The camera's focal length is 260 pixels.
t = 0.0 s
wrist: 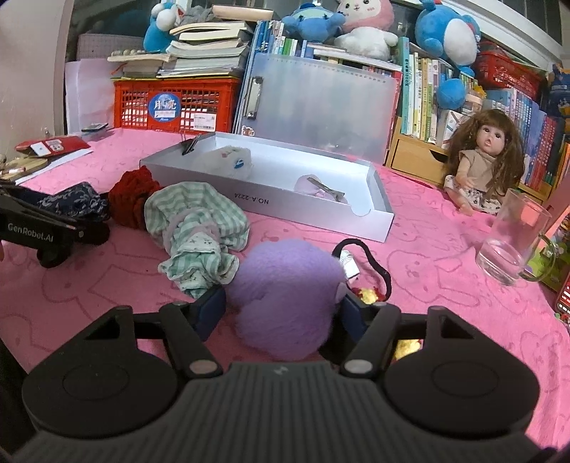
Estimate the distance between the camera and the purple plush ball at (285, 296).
4.8 inches
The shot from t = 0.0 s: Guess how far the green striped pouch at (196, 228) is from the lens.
6.3 inches
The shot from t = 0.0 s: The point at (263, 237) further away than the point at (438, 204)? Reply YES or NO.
NO
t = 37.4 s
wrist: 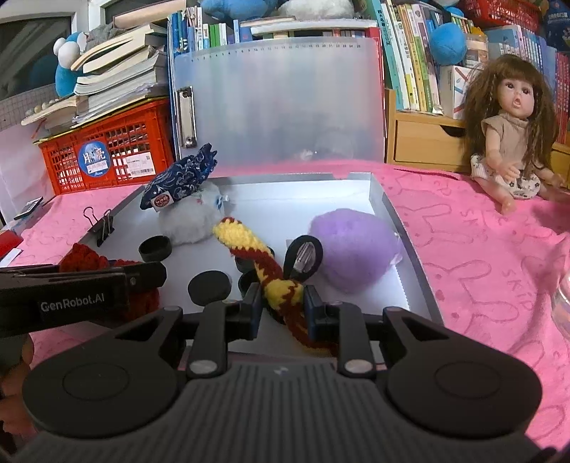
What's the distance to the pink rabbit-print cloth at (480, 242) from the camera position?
8.6 inches
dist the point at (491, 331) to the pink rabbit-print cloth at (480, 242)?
4.6 inches
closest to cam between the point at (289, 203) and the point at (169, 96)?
the point at (289, 203)
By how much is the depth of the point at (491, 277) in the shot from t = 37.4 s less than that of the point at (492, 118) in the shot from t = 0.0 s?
8.2 inches
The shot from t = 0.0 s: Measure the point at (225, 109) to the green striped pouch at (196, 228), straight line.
19.1 inches
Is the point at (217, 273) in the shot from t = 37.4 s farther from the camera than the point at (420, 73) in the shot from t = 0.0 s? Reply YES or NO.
NO
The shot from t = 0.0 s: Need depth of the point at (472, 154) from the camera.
16.9 inches
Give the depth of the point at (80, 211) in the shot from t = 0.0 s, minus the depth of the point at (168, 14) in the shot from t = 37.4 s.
-5.3 inches
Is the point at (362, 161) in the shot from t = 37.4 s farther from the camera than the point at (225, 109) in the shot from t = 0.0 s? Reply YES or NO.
NO
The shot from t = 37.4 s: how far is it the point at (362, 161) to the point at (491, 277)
10.4 inches
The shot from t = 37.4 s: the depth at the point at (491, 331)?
5.3 inches
